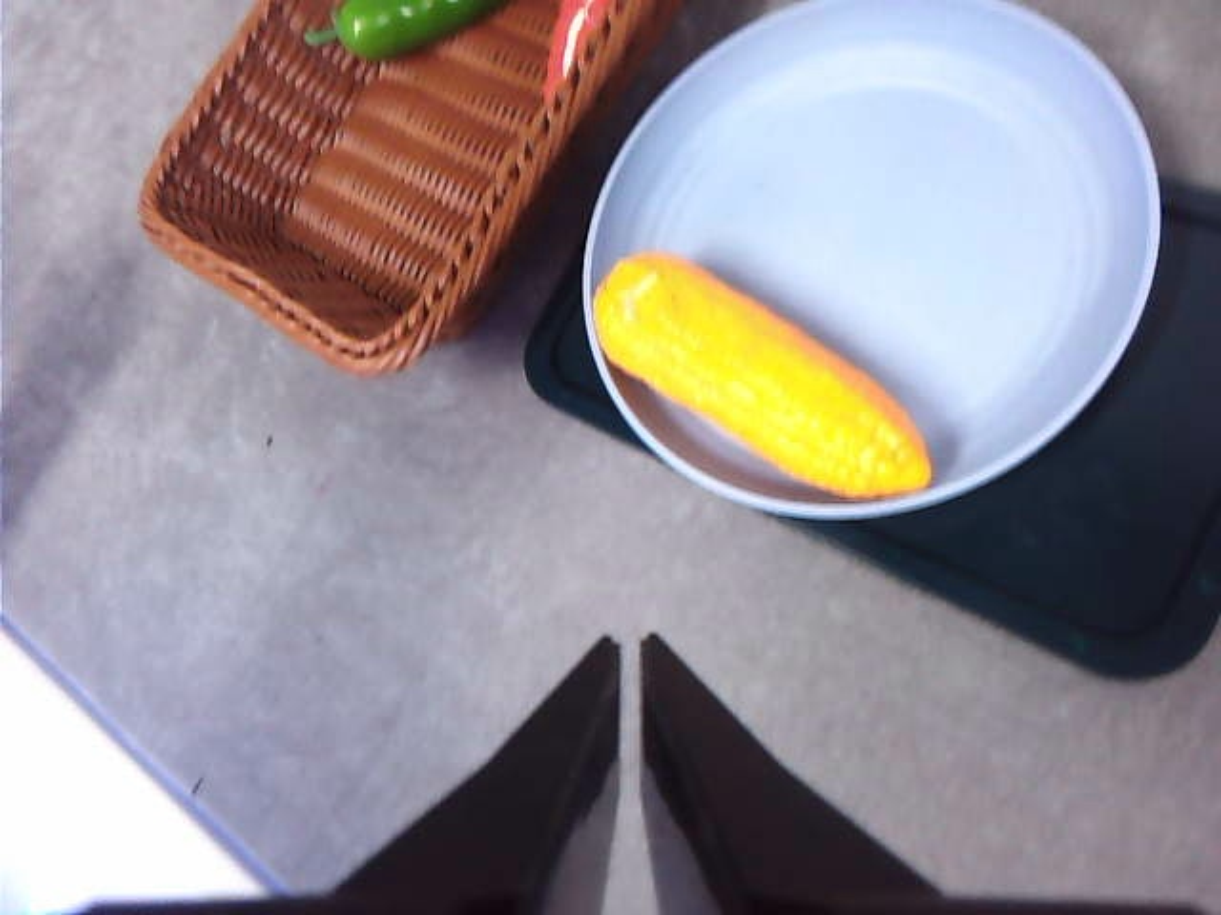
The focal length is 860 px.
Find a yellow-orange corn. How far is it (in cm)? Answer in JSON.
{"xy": [758, 372], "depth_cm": 29.1}
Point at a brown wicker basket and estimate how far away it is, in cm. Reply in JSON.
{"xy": [361, 189], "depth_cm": 42.6}
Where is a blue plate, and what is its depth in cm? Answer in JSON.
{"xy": [914, 174], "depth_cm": 33.0}
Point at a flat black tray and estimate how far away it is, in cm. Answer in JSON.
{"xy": [1107, 553], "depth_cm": 27.6}
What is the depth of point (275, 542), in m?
0.402
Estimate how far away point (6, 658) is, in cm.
44.6
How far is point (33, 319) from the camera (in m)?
0.509
